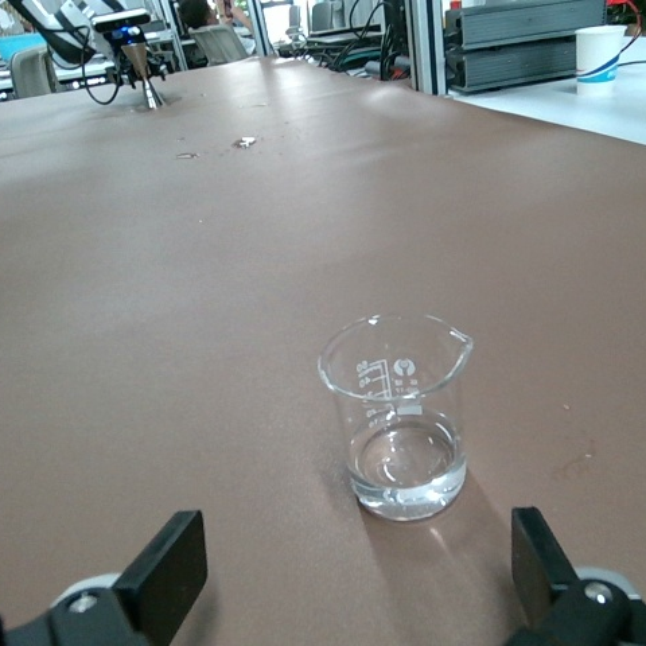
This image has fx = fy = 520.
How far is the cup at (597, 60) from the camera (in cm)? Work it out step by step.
Actual size ≈ 5.7 cm
Endpoints: (576, 60), (618, 60)
Size in the image = 618 - 576 = 42 px
Distance = focal length · actual size / size in the image = 520 · 5.7 / 42 = 70.6 cm
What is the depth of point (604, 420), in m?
0.21
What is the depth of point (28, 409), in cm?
26.4
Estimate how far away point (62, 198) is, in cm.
58.4
